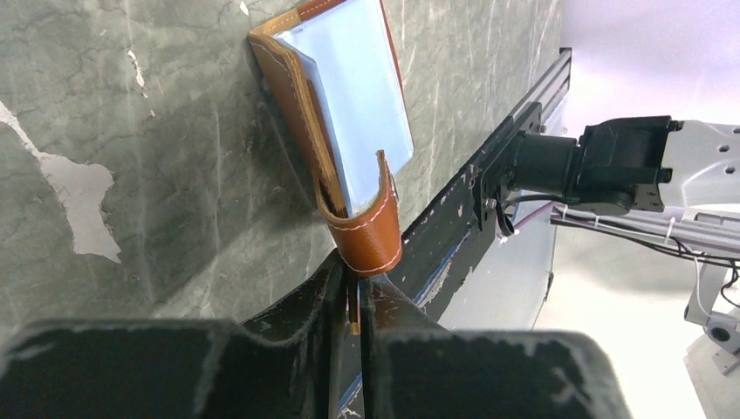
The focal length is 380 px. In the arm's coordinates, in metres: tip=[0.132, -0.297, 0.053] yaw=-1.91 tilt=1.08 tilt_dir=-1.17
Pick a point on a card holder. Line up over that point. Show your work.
Card holder: at (366, 230)
Spot straight below the gripper: (272, 232)
Gap right in the picture ≈ -0.031 m (measured parallel to the ground, though from here the point appears right of the landing spot)
Gap up in the picture ≈ 0.024 m
Picture right, in the arm's axes = (cos(yaw), sin(yaw)) = (cos(-1.91), sin(-1.91)) = (-0.333, -0.943)
Picture up, in the arm's axes = (-sin(yaw), cos(yaw)) = (0.943, -0.333)
Move = gap right · picture right + gap up · picture up = -0.031 · (-0.333, -0.943) + 0.024 · (0.943, -0.333) = (0.033, 0.021) m
Target = tip + move = (0.132, -0.297) + (0.033, 0.021) = (0.165, -0.276) m
Length of the move = √(0.033² + 0.021²) = 0.039 m
Lined up before the move (within 0.02 m)? 0.039 ≥ 0.02, so no
